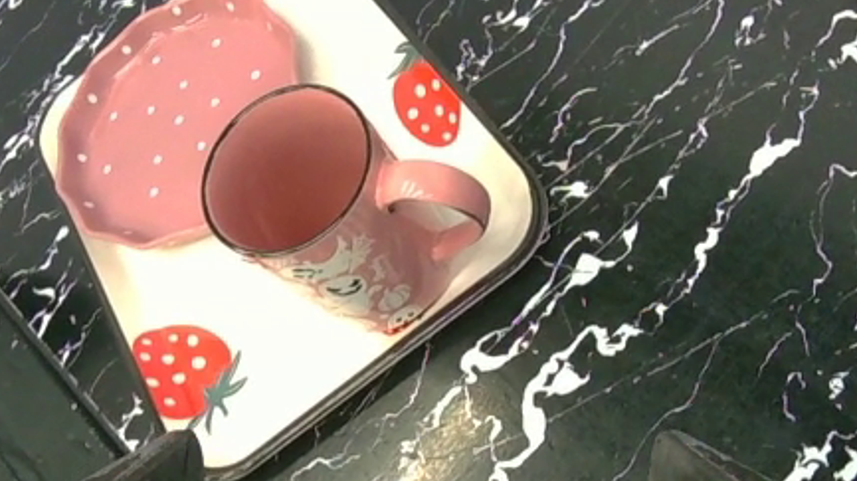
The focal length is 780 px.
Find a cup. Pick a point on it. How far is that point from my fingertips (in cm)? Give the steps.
Where the fingertips would meet: pixel (424, 450), depth ≈ 14.9 cm
Cup: pixel (303, 191), depth ≈ 39.5 cm
Forward = object depth - fingertip depth = 39.5 - 14.9 = 24.6 cm
Right of the fingertips ≈ -6.4 cm
Down from the fingertips ≈ -10.0 cm
Total distance = √(forward² + right² + down²) = √(24.6² + (-6.4)² + (-10.0)²) = 27.3 cm
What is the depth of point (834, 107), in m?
0.394
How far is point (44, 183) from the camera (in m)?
0.585
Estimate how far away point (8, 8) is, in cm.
66.8
